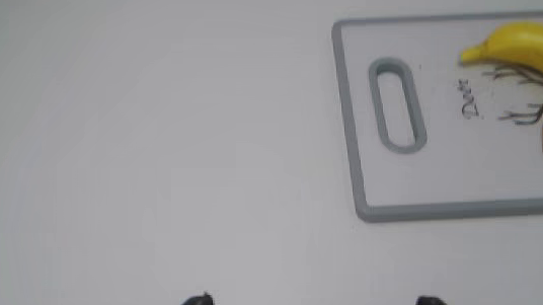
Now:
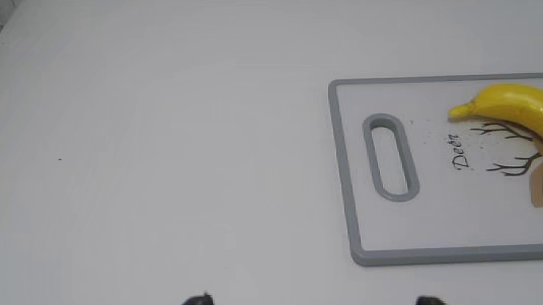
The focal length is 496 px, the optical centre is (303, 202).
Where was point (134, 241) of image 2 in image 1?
[132, 197]
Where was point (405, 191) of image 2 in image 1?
[412, 142]
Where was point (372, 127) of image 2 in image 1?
[378, 72]
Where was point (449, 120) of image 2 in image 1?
[459, 64]
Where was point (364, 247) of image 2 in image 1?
[369, 203]
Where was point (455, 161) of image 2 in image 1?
[464, 109]
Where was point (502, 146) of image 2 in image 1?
[515, 92]
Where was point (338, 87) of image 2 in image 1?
[343, 28]
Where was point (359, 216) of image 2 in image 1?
[363, 169]
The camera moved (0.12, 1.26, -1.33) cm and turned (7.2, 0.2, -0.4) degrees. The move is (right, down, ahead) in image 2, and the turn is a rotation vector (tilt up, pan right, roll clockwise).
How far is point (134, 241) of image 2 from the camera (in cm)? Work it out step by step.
Same point in image 1: (132, 197)
Lens distortion: small
With the camera's turn undone = (132, 197) rotated by (-7.2, -0.2, 0.4) degrees = (129, 258)
Disparity in y = 258 − 241 = 17 px
Pixels from centre = 258 − 202 = 56 px
Depth = (focal length × move down − pixels from centre × move ahead) ÷ disparity = (496 × 1.26 − 56 × (-1.33)) ÷ 17 = (624.96 − (-74.48)) ÷ 17 = 699.44 ÷ 17 = 41.1 cm
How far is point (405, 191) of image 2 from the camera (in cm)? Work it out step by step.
Same point in image 1: (412, 142)
Lens distortion: small
With the camera's turn undone = (412, 142) rotated by (-7.2, -0.2, 0.4) degrees = (410, 205)
Disparity in y = 205 − 191 = 14 px
Pixels from centre = 205 − 202 = 3 px
Depth = (focal length × move down − pixels from centre × move ahead) ÷ disparity = (496 × 1.26 − 3 × (-1.33)) ÷ 14 = (624.96 − (-3.99)) ÷ 14 = 628.95 ÷ 14 = 44.9 cm
